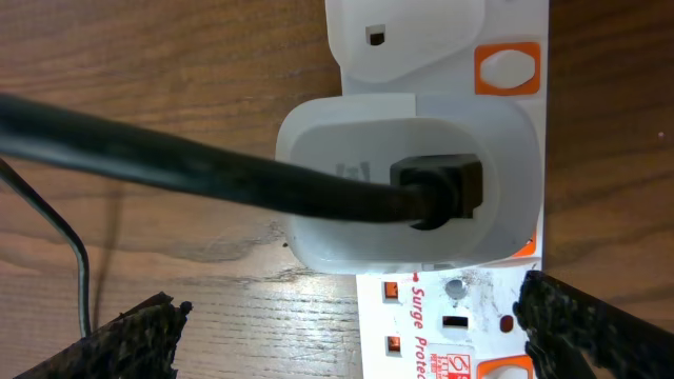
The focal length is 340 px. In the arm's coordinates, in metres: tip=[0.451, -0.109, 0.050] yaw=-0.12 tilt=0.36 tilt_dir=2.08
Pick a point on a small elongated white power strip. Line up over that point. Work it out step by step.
Small elongated white power strip: pixel (461, 47)
Going straight down, the gripper lands at: (353, 268)
Offset right in the image ~ 0.033 m
Offset up in the image ~ 0.075 m
Image right, in the arm's axes = (cos(yaw), sin(yaw)) = (cos(-0.12), sin(-0.12)) = (0.993, -0.120)
Image up, in the arm's axes = (-sin(yaw), cos(yaw)) = (0.120, 0.993)
Move = offset right * image right + offset up * image up = 0.033 * (0.993, -0.120) + 0.075 * (0.120, 0.993) = (0.042, 0.071) m
Goal = tip + move = (0.451, -0.109) + (0.042, 0.071) = (0.493, -0.038) m
Length of the move = sqrt(0.042**2 + 0.071**2) = 0.082 m
Already lined up (within 0.02 m)? 0.082 >= 0.02, so no
